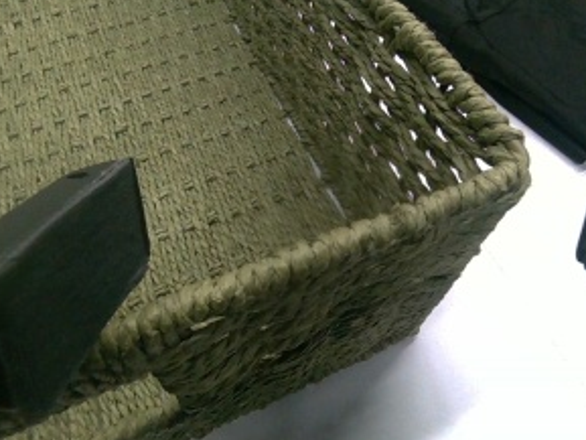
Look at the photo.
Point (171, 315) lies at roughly 7.7 centimeters from the camera.
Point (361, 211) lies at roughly 19.6 centimeters from the camera.
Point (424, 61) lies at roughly 11.1 centimeters from the camera.
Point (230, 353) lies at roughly 10.0 centimeters from the camera.
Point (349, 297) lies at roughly 10.5 centimeters from the camera.
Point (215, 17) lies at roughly 30.4 centimeters from the camera.
